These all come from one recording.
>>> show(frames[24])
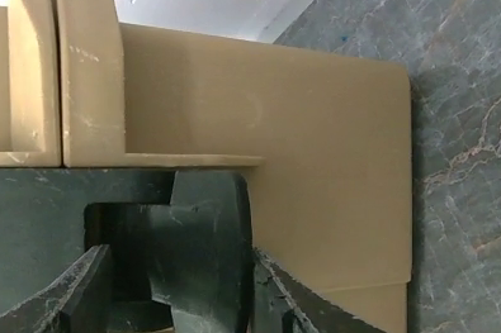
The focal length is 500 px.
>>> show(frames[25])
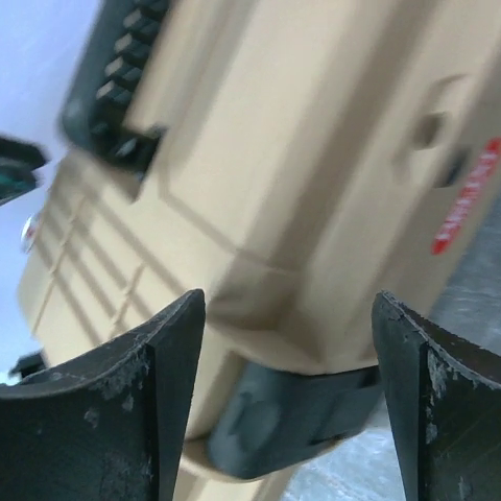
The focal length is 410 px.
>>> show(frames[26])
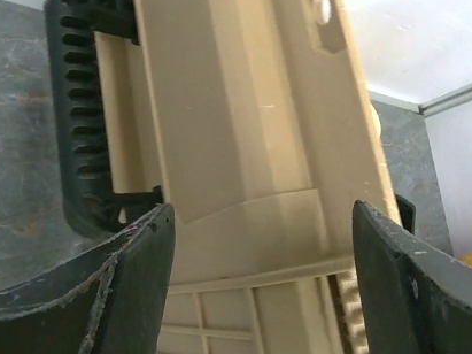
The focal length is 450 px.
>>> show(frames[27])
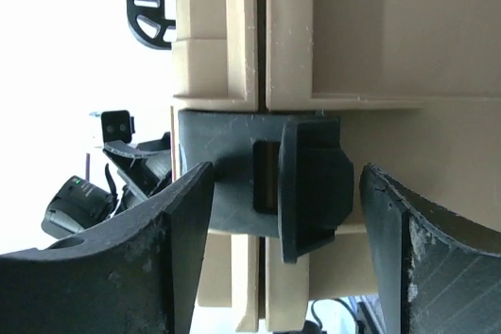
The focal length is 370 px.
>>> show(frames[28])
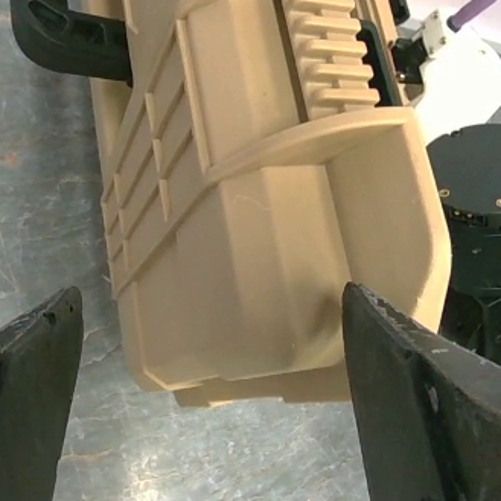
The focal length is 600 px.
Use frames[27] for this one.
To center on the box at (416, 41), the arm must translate right.
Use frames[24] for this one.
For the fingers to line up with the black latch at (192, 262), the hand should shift 0.5 cm right.
